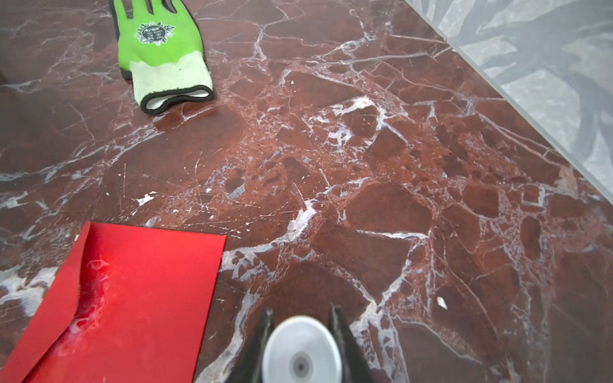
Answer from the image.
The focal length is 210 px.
The segment joining the red envelope at (139,292) and the spot at pixel (453,33) has a length of 57.7 centimetres.
Of the spot at pixel (240,330) and the spot at pixel (442,107), the one with the larger depth is the spot at pixel (442,107).
The distance between the lens and the red envelope at (139,292) is 14.8 centimetres.
The z-distance from the camera to the spot at pixel (450,126) is 23.9 centimetres.
The photo places the spot at pixel (291,48) at a depth of 29.8 centimetres.
The spot at pixel (509,235) sits 18.1 centimetres from the camera.
From where the picture was taken, the spot at pixel (51,351) is about 13.0 centimetres away.
The range from the camera to the spot at pixel (453,33) is 39.8 centimetres.
